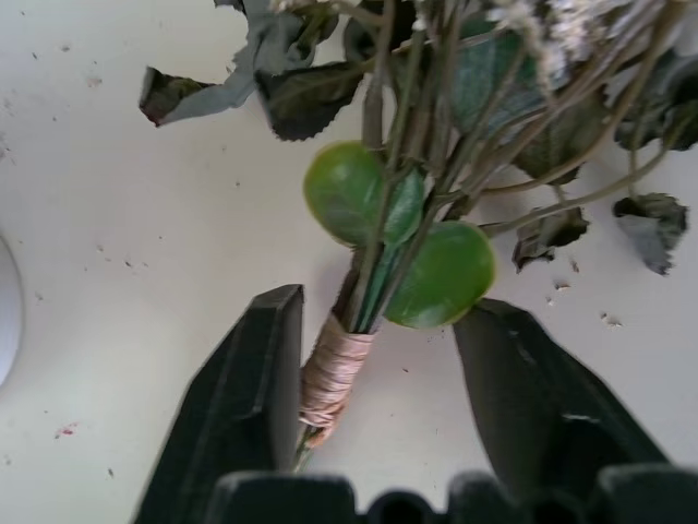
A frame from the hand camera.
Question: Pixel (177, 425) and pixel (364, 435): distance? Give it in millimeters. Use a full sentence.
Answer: The Euclidean distance from pixel (177, 425) to pixel (364, 435) measures 64mm.

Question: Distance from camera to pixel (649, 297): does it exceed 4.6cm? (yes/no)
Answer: yes

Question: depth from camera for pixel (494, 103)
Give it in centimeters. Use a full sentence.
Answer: The z-distance from the camera to pixel (494, 103) is 7.5cm.

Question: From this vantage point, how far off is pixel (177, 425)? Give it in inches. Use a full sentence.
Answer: The z-distance from the camera to pixel (177, 425) is 2.5in.

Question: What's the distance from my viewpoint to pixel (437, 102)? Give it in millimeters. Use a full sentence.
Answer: Pixel (437, 102) lies at roughly 77mm from the camera.

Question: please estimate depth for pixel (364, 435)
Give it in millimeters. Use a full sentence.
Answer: Pixel (364, 435) has a depth from the camera of 114mm.

